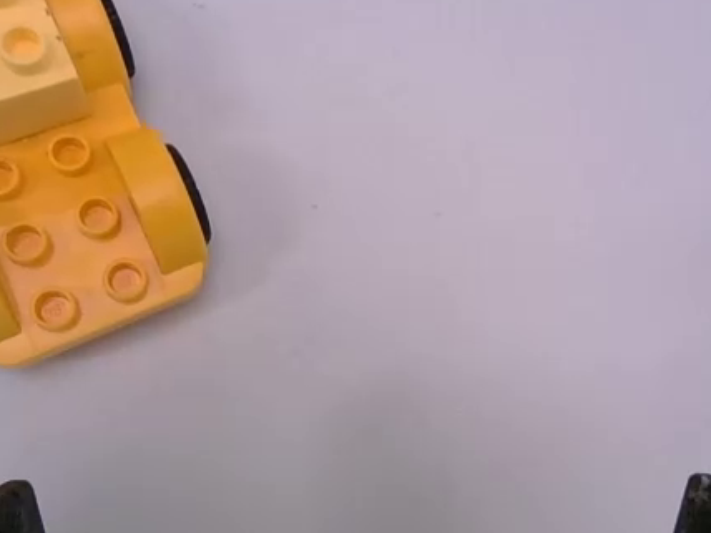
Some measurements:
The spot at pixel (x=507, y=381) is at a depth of 19 cm.
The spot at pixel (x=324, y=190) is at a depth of 19 cm.
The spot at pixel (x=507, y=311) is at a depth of 19 cm.
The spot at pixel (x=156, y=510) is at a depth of 16 cm.
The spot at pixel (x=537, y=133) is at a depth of 21 cm.
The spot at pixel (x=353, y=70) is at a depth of 20 cm.
